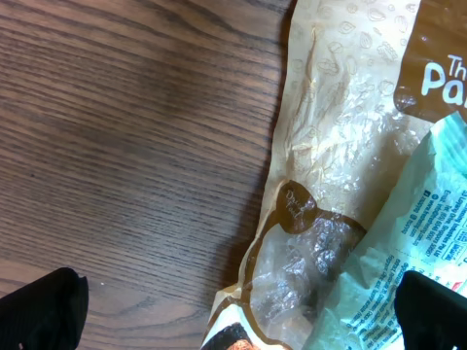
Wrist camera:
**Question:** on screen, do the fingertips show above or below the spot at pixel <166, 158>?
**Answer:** below

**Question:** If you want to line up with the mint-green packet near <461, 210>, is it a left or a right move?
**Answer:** right

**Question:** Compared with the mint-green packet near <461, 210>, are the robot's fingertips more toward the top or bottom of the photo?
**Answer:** bottom

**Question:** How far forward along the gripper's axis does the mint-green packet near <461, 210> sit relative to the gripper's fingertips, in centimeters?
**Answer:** 0.6

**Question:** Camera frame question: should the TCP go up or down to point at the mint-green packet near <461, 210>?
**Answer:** up

